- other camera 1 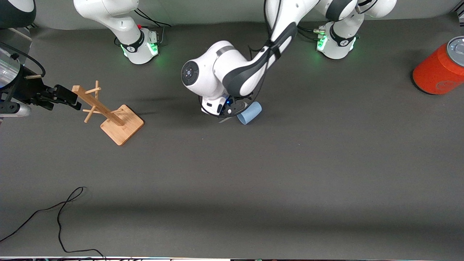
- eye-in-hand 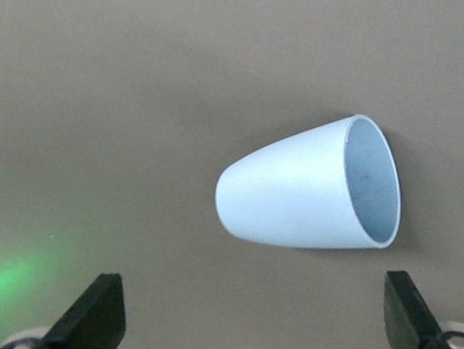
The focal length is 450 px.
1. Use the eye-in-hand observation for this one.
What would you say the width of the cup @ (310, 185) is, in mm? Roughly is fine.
69 millimetres.
